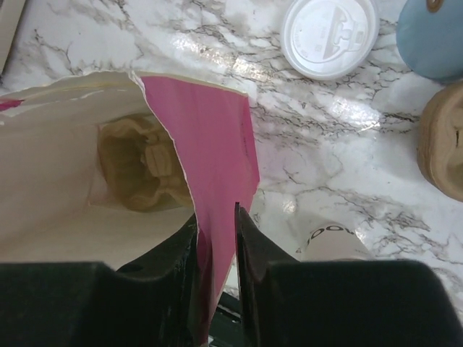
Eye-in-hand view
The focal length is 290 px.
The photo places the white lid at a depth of 288 mm.
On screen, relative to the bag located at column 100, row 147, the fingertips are lower.
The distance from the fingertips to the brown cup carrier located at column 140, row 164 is 211 mm.
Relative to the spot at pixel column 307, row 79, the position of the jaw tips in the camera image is lower.
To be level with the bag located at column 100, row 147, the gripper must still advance 145 mm.
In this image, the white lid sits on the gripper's right.
